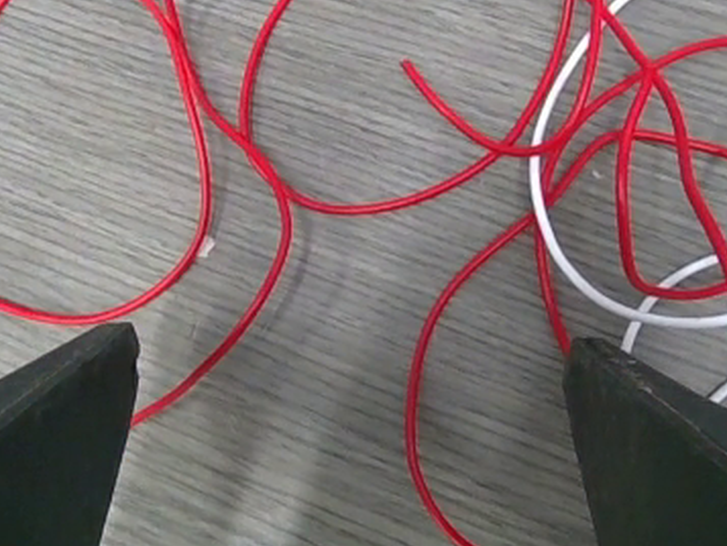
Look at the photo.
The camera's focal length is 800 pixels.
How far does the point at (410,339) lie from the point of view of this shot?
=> approximately 161 mm
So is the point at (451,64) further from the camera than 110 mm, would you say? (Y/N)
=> Y
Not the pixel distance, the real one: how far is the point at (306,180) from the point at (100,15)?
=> approximately 60 mm
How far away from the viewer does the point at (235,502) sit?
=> approximately 164 mm
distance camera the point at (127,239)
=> approximately 171 mm
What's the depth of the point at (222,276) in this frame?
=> approximately 168 mm
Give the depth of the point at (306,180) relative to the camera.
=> approximately 166 mm
